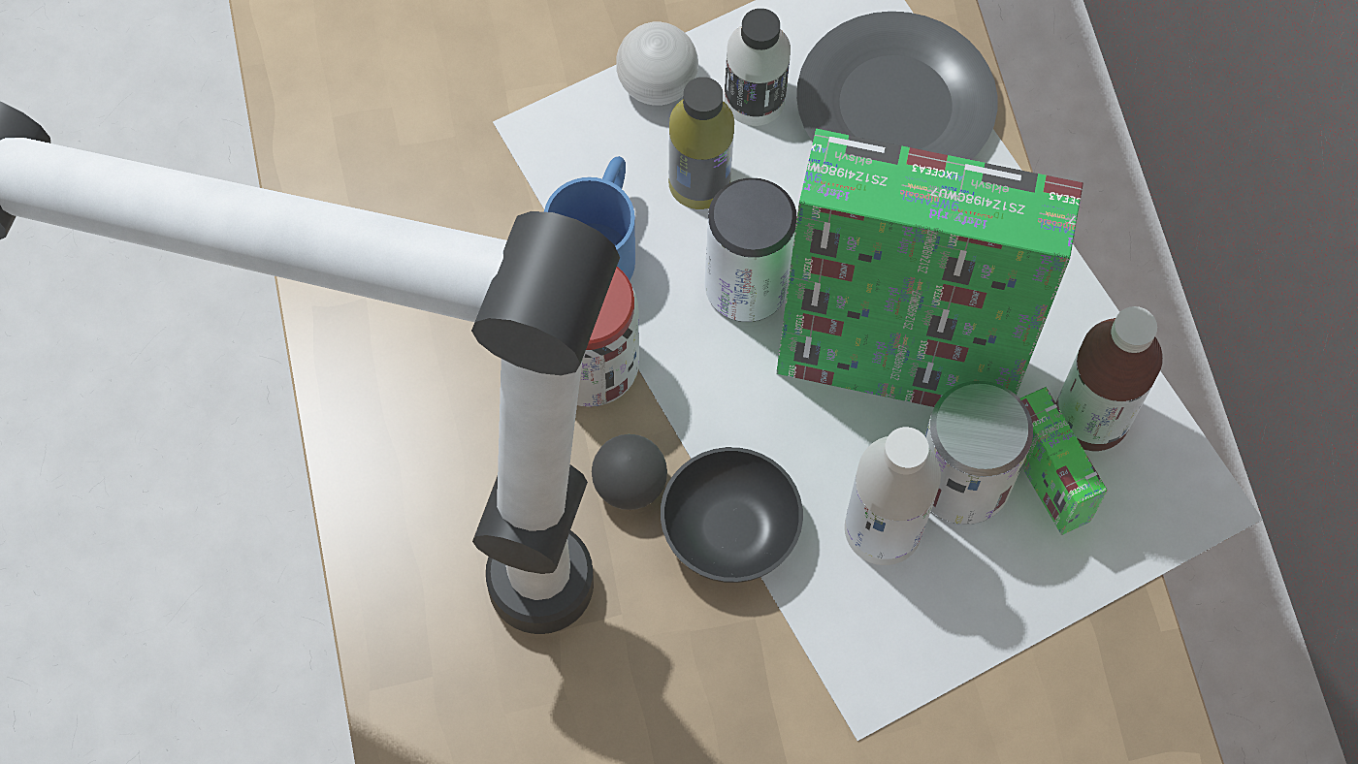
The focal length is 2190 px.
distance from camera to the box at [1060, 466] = 5 ft.
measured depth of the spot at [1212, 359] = 8 ft.
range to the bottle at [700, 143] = 5 ft.
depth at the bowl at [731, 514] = 5 ft.
